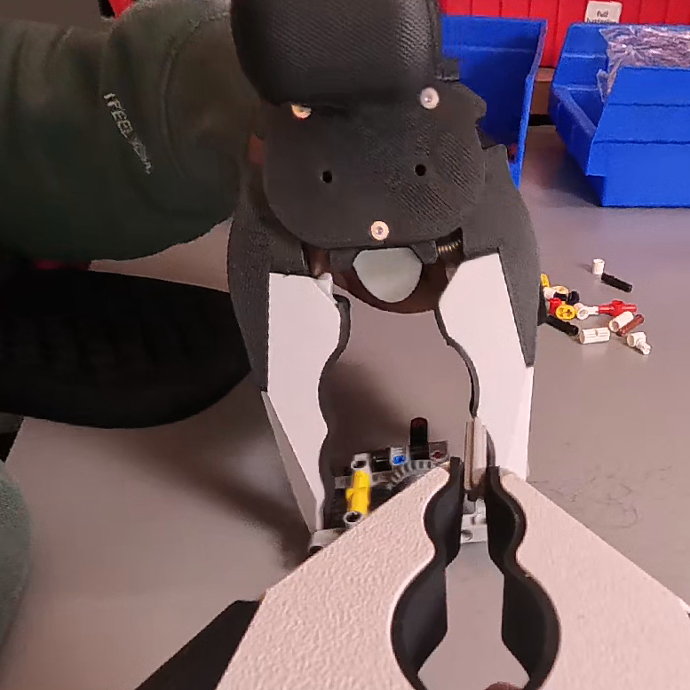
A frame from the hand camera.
1. whats closer to the camera the spot at pixel (46, 547) or the spot at pixel (504, 390)
Reply in plain English.
The spot at pixel (504, 390) is closer to the camera.
2. Tell me the distance from the viewpoint to the spot at pixel (310, 578). (Unit: cm) Reply in plain English.
Roughly 9.8 centimetres from the viewpoint.
3. The spot at pixel (91, 185) — depth in cm? Reply in plain English.
Looks like 38.7 centimetres.
4. What is the depth value of the spot at pixel (178, 603) in cm? Reply in plain English.
Somewhere near 26.2 centimetres.
5. How far would I have to move to get from the spot at pixel (91, 185) to the spot at pixel (178, 603) in a straight line in cm? Reply in plain English.
Estimated: 20.8 centimetres.
